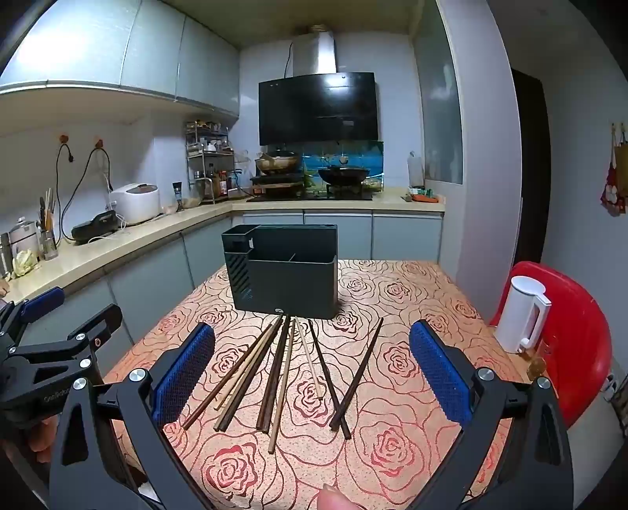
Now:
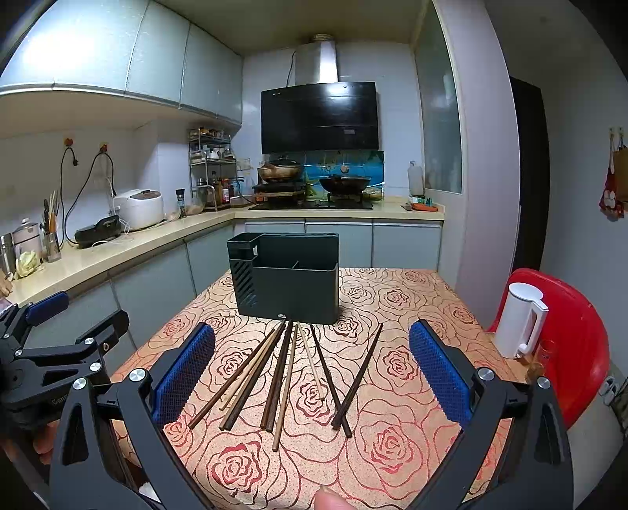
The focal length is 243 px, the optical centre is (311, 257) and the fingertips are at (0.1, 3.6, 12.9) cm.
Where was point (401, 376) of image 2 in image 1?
[402, 374]
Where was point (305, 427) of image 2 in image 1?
[302, 428]
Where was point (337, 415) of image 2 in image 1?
[336, 415]
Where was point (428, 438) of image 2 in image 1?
[429, 440]
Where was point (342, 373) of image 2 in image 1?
[341, 370]
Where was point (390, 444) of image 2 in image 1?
[391, 446]
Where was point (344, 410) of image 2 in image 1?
[343, 410]
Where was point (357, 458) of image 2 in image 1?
[356, 460]
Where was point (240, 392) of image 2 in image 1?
[235, 391]
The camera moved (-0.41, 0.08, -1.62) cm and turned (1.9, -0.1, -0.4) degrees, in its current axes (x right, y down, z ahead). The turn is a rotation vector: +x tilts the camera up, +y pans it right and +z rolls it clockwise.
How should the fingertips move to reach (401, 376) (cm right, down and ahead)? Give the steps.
Match in image 1: (402, 374)
Lens distortion: too large to triangulate
Depth ≈ 30.7 cm
Right of the camera ≈ 13.2 cm
Down from the camera ≈ 17.5 cm
From the fingertips = (right, down, depth) - fingertips = (13.2, 17.5, 30.7) - (0.1, 3.6, 12.9) = (13.1, 13.9, 17.8) cm
Between the fingers? no
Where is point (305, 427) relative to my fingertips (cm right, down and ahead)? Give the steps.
Match in image 1: (302, 428)
Lens distortion: noticeable, but triangulation still works here
Without the rotation = (302, 428) rotated by (-1.9, 0.1, 0.4) degrees = (301, 440)
Shift in y = 440 - 427 = 13 px
Pixels from centre = 440 - 257 = 183 px
Depth = (focal length * move down - pixels from centre * move ahead) / shift = (243 * 0.08 - 183 * (-1.62)) / 13 = (19.44 - (-296.46)) / 13 = 315.9 / 13 = 24.3 cm
Right of the camera ≈ -0.8 cm
Down from the camera ≈ 20.8 cm
From the fingertips = (right, down, depth) - fingertips = (-0.8, 20.8, 24.3) - (0.1, 3.6, 12.9) = (-0.9, 17.2, 11.4) cm
Between the fingers? no
